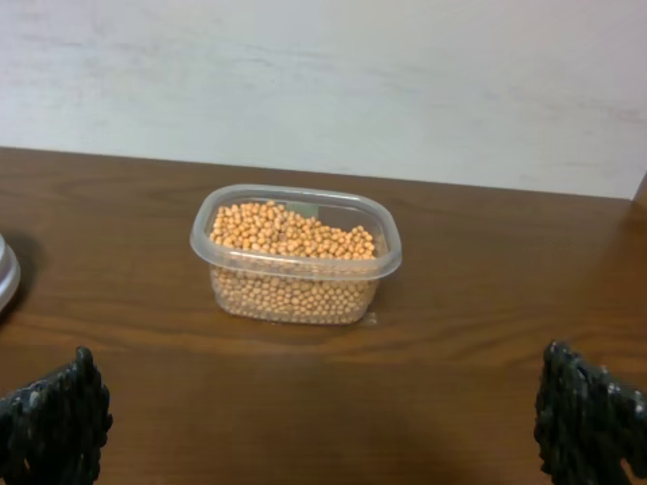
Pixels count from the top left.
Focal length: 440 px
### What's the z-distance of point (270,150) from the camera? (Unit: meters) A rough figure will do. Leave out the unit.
0.60

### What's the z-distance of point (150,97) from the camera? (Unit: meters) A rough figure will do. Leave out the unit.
0.55

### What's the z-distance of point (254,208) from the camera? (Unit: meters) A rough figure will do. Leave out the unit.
0.38

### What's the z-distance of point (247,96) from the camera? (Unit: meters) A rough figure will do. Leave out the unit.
0.56

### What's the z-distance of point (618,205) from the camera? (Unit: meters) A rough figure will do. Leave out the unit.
0.65

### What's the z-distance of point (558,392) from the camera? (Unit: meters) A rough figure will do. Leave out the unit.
0.08

